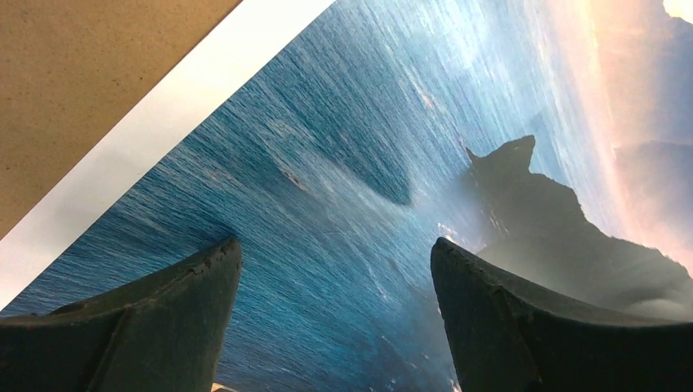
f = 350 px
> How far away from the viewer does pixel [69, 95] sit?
96 mm
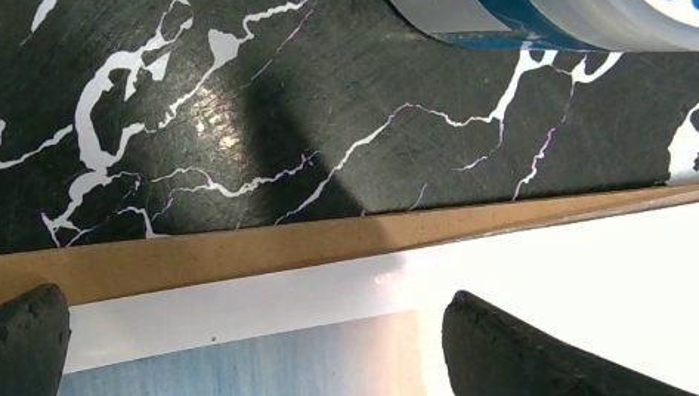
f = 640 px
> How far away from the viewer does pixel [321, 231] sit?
160 mm
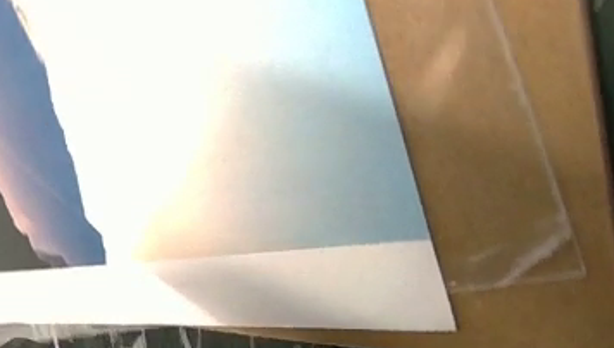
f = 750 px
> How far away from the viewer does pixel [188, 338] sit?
173 mm
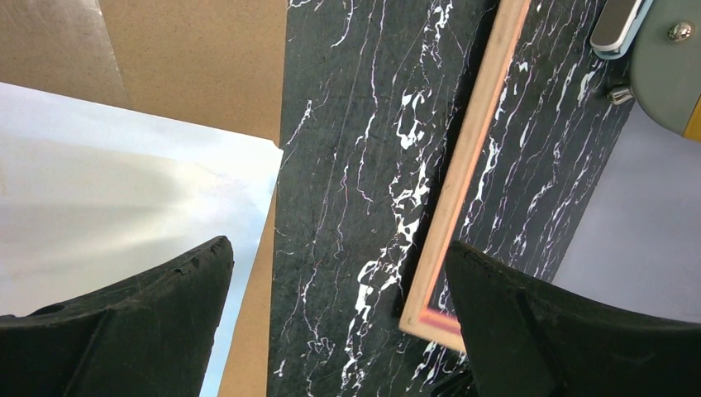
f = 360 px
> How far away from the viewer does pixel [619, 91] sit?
460 mm
